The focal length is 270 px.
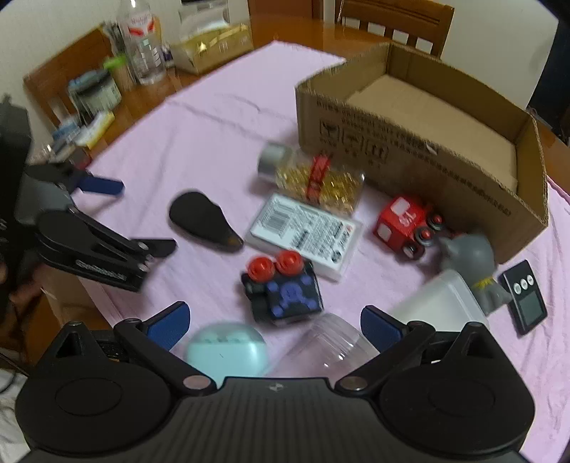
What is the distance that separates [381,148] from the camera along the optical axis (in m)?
0.200

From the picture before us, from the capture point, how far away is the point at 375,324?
11.4 cm

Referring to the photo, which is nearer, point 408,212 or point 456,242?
point 456,242

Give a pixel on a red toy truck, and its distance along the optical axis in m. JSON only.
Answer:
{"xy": [406, 224], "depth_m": 0.192}

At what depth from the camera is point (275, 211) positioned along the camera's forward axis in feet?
0.739

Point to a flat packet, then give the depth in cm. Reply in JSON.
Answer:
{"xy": [306, 234], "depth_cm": 21.3}

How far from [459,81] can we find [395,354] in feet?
1.323

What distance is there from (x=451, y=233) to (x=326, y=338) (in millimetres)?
160

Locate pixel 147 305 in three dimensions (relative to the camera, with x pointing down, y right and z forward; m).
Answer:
(0.052, -0.110, 0.203)

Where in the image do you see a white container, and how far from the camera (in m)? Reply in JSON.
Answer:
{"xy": [434, 303], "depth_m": 0.151}

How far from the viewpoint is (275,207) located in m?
0.227

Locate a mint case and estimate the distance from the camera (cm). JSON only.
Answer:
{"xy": [224, 352], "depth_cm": 16.3}

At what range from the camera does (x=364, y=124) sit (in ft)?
0.629

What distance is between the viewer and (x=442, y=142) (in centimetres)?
25.2

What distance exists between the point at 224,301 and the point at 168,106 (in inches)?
12.46

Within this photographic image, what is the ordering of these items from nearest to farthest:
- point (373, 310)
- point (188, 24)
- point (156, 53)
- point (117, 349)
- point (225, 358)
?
point (117, 349) < point (373, 310) < point (225, 358) < point (188, 24) < point (156, 53)

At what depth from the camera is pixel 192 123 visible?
31.1 cm

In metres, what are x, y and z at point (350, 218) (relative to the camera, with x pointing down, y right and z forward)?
(-0.022, 0.061, 0.217)

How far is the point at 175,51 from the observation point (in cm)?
37.8

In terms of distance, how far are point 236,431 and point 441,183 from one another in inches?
8.52

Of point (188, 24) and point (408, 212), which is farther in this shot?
point (188, 24)

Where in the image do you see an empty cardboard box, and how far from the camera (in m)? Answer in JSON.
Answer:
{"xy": [427, 142], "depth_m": 0.164}

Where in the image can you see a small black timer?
(527, 299)
